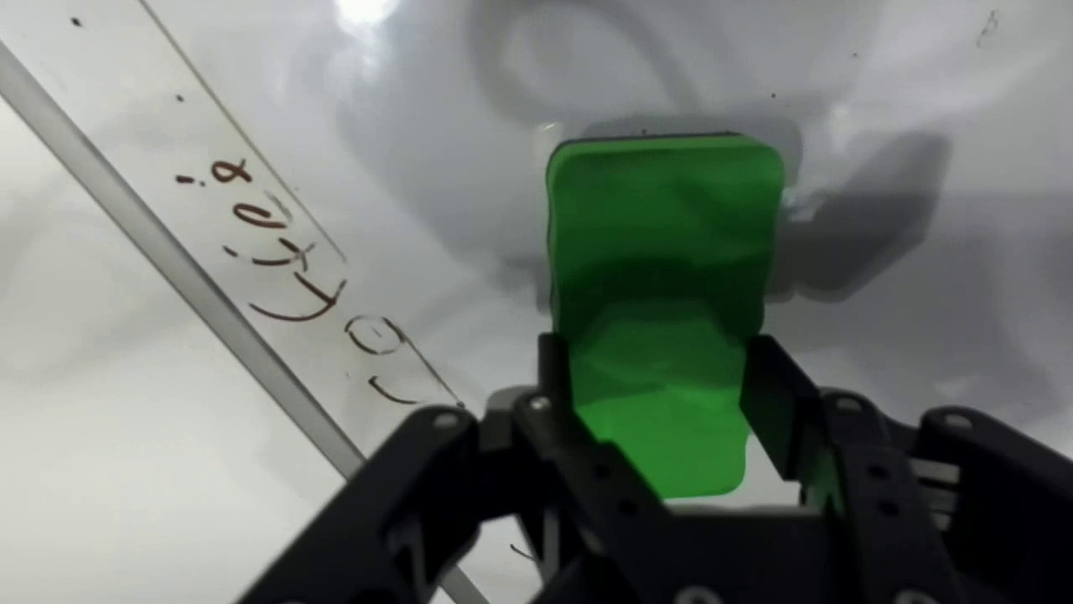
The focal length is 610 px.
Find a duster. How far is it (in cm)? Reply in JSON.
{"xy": [667, 192], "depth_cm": 14.4}
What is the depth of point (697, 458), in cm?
17.2
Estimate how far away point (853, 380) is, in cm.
19.3
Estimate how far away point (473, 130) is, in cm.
17.4
